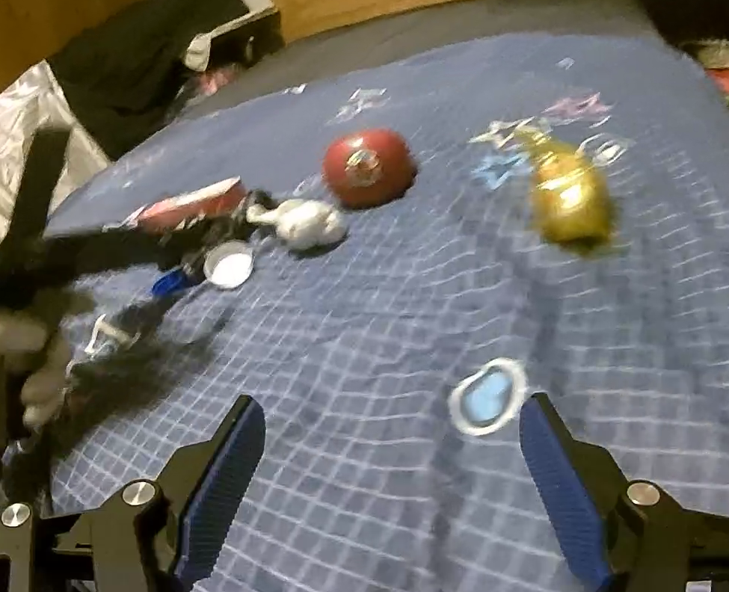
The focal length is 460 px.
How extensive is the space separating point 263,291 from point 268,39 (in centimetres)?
218.8

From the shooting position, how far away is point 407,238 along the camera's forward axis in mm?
351

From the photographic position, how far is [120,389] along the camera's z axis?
1.049 ft

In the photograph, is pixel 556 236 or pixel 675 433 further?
pixel 556 236

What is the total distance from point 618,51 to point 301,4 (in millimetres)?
1919

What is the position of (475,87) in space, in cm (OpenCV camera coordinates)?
(16.4, -31.2, 62.2)

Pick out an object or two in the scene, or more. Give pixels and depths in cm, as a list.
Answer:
- gold wrapper [568,195]: 25.9 cm

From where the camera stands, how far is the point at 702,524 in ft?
0.19

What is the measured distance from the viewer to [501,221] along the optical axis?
319mm

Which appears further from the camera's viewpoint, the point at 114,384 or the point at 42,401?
the point at 114,384

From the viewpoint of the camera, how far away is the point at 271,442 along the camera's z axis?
0.768 ft

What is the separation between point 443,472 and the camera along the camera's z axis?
0.18 m

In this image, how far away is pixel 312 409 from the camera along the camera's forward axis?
9.61 inches

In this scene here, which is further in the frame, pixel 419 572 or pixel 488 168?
pixel 488 168

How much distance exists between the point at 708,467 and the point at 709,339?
76mm

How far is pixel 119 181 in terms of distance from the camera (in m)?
1.01

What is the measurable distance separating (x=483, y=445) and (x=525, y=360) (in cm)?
5.0

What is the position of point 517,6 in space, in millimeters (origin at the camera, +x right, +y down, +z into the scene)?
(488, -944, 1221)
